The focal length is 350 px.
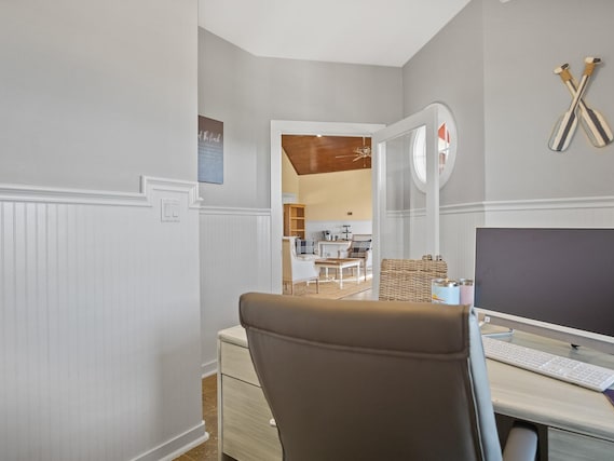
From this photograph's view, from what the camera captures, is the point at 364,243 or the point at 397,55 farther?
the point at 364,243

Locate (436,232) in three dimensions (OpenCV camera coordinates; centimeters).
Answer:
(95, 2, 261)

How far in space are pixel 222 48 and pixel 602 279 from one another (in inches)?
115

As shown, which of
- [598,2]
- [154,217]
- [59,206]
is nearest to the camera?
[59,206]

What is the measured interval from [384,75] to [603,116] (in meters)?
1.93

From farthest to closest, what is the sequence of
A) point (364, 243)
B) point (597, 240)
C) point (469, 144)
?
point (364, 243) > point (469, 144) > point (597, 240)

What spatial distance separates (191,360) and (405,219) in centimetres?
218

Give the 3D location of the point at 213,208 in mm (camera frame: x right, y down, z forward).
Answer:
(-763, -174, 2808)

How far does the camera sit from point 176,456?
5.74 feet

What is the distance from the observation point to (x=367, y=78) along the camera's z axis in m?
3.41

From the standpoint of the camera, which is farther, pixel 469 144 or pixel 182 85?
pixel 469 144

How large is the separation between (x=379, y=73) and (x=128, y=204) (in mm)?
2777

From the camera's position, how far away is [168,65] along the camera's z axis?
176cm

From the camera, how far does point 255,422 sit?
4.31 ft

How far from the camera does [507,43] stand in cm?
238

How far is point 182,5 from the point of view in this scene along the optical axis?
1.82 m

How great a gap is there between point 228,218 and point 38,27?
71.1 inches

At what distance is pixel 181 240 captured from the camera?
1.83 metres

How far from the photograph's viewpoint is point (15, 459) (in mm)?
1236

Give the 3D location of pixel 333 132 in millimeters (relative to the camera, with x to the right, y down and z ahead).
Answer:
(253, -933, 3344)

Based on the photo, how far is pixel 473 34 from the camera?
8.38 ft

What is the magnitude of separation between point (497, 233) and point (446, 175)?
168cm

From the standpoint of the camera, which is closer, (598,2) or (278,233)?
(598,2)
